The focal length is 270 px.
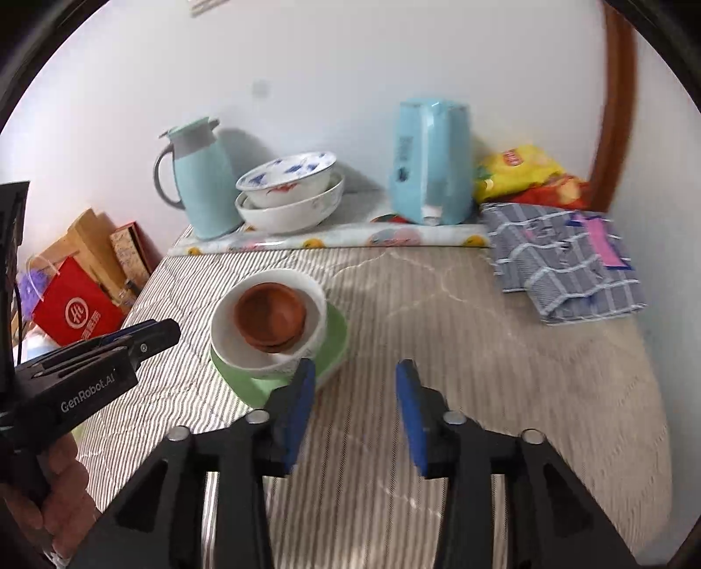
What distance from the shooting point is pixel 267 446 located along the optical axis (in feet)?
0.220

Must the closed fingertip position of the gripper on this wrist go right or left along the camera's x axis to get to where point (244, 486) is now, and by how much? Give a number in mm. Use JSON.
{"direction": "left", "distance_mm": 28}

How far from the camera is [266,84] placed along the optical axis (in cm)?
36.8

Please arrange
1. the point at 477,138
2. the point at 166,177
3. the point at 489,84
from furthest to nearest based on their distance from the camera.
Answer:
the point at 166,177 > the point at 477,138 > the point at 489,84

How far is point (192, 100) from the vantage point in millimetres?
372

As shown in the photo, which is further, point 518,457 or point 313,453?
point 313,453

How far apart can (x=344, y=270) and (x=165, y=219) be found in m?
0.613

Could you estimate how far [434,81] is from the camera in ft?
1.146

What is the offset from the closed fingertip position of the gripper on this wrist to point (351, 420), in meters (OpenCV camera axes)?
(-0.006, 0.082, 0.114)

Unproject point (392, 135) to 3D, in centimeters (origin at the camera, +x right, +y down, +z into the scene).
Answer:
(6.9, -31.1, 44.3)

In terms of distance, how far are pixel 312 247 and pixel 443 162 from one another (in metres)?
0.231

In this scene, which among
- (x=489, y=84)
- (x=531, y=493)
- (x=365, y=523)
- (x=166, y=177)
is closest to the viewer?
(x=531, y=493)

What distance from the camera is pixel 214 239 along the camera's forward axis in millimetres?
463

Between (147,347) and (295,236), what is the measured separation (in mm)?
325

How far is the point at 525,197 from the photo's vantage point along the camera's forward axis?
380 mm

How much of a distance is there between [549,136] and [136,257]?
1155 millimetres

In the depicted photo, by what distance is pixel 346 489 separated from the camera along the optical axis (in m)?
0.198

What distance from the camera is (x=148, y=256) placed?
0.692 meters

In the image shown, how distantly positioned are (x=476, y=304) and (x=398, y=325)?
10.6cm

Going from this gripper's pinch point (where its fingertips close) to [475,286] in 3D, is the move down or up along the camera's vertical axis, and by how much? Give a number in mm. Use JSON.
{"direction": "up", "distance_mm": 53}

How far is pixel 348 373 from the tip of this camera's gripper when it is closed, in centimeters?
15.5

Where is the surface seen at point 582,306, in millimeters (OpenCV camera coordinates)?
(315, 11, 279)

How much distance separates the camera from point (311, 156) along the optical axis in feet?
1.542

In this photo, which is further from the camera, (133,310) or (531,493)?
(133,310)

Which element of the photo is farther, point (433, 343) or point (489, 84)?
point (489, 84)

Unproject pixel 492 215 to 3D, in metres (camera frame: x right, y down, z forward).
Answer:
(0.190, -0.116, 0.330)

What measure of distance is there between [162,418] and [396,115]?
60.7cm
